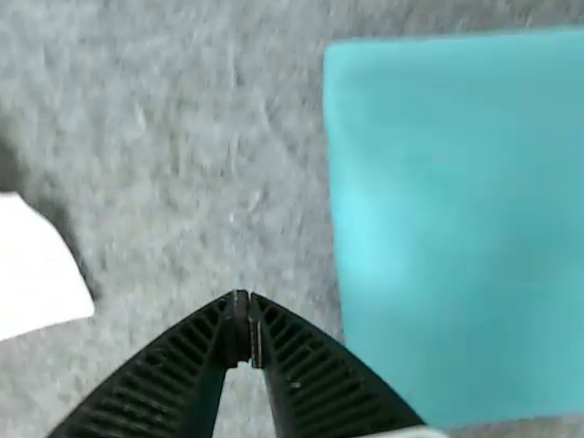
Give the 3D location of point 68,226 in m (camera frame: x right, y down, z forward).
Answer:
(-0.088, 0.003, 0.184)

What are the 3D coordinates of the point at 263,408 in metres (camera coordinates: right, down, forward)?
(-0.013, 0.088, 0.220)

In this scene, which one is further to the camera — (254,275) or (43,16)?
(254,275)

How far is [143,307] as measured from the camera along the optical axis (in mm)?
198

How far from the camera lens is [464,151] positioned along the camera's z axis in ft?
0.576

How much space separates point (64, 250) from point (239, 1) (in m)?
0.114

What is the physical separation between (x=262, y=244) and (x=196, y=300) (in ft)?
0.124

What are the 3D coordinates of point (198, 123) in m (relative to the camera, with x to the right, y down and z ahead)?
(-0.034, -0.035, 0.173)

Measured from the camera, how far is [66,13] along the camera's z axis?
0.519 feet

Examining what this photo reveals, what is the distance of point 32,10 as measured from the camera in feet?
0.515

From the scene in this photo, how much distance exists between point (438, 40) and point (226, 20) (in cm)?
7.1

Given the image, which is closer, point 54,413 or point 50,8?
point 50,8

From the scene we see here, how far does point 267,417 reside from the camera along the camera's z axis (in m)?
0.222

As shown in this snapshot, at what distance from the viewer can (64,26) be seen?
159mm

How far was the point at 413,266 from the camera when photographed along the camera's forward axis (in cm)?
18.6

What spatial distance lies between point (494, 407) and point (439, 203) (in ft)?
0.290

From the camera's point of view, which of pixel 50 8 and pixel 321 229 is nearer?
pixel 50 8

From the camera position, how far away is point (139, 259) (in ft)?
0.625

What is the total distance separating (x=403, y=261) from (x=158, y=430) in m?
0.125

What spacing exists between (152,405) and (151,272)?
0.369 feet

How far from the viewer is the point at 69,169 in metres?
0.176
